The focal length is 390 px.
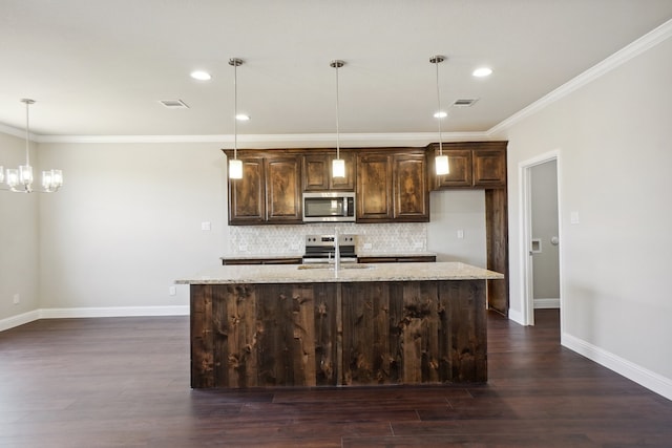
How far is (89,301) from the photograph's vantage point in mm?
5562

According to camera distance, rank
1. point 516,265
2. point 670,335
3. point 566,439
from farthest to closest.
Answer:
point 516,265
point 670,335
point 566,439

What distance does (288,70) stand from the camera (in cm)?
334

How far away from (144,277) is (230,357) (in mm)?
3222

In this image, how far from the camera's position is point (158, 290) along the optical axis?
5.59 metres

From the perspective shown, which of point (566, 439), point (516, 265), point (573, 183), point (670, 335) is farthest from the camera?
point (516, 265)

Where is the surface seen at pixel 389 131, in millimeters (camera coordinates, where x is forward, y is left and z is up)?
(5574, -760, 1325)

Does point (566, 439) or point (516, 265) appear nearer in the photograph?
point (566, 439)

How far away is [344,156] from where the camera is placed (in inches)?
210

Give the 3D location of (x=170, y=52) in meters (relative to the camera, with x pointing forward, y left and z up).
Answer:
(2.98, 1.27, 1.31)

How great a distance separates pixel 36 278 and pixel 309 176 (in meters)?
4.10

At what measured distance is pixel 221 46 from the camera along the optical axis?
2875 mm

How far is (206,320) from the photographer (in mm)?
3018

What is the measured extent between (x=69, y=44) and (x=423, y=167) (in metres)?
4.10

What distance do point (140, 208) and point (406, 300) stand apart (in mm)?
4320

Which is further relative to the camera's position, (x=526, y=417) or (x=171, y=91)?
(x=171, y=91)

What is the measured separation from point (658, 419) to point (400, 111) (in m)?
3.57

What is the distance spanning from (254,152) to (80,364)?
311 centimetres

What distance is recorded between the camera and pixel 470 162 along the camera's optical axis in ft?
17.1

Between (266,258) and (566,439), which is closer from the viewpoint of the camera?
(566,439)

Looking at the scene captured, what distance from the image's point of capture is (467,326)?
3037 mm

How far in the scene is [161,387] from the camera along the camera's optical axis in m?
3.06

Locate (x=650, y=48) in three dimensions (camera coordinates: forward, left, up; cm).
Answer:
(284, -230, 128)
